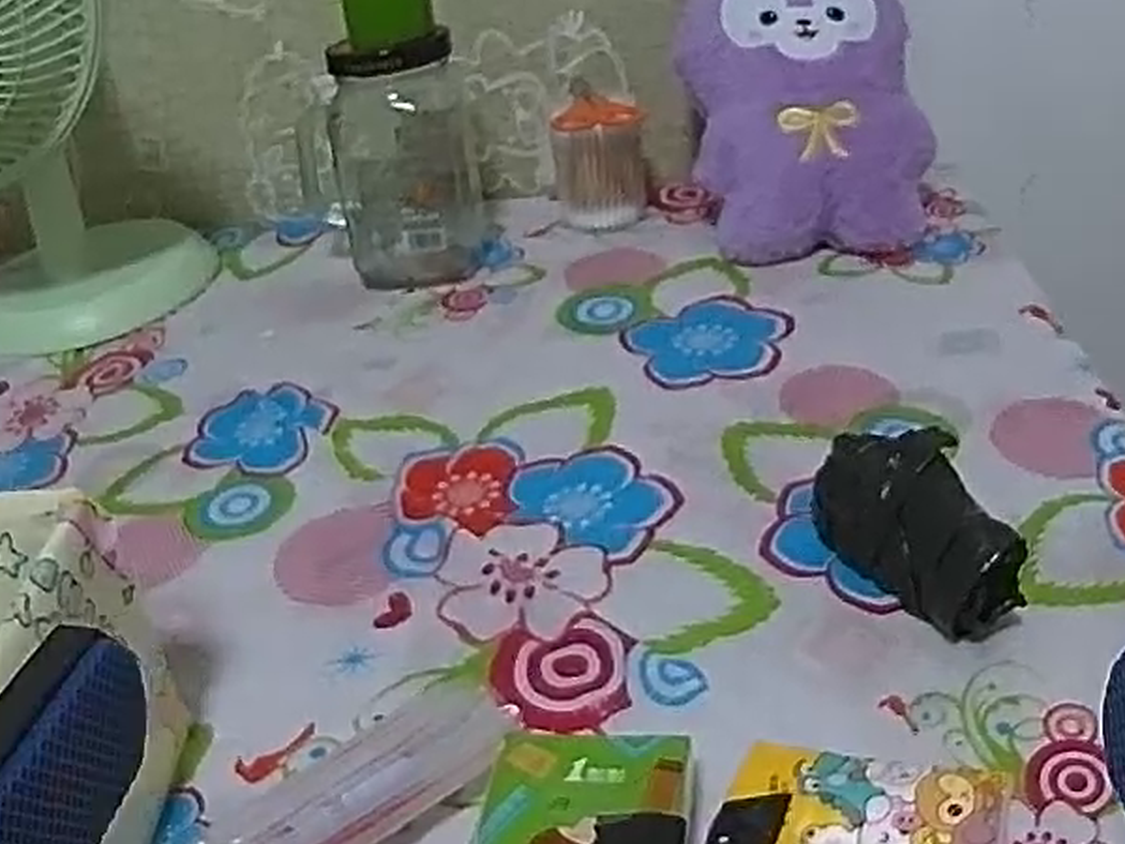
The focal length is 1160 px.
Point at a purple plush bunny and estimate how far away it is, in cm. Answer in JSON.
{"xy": [814, 154], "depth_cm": 62.9}
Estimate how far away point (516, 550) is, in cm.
43.3
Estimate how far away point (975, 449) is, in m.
0.461
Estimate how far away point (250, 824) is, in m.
0.284
